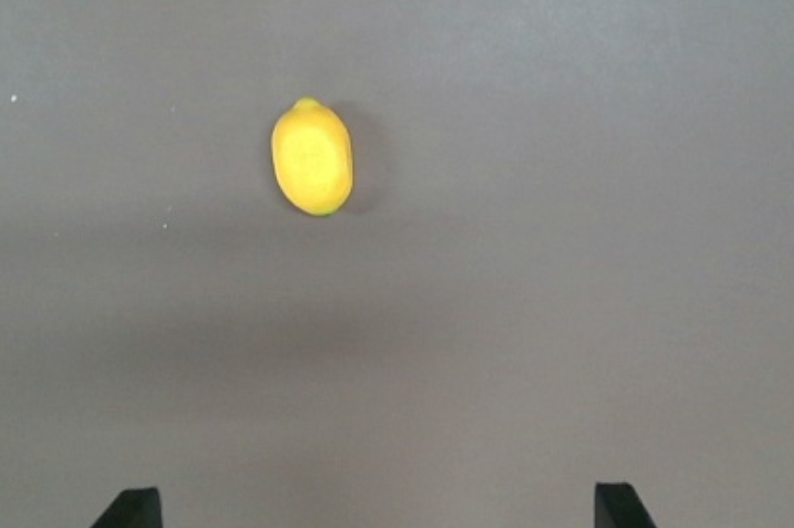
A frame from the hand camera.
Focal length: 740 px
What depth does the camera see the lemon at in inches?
Close to 21.4 in.
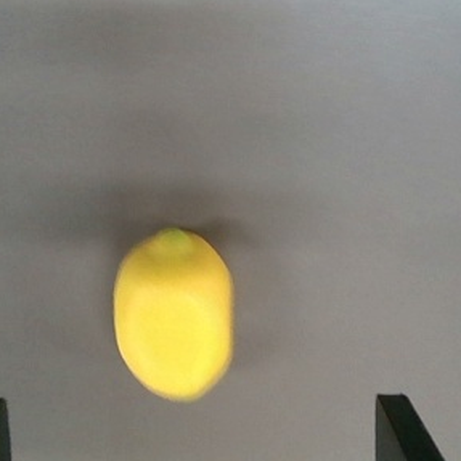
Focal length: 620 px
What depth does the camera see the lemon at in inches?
Close to 11.4 in.
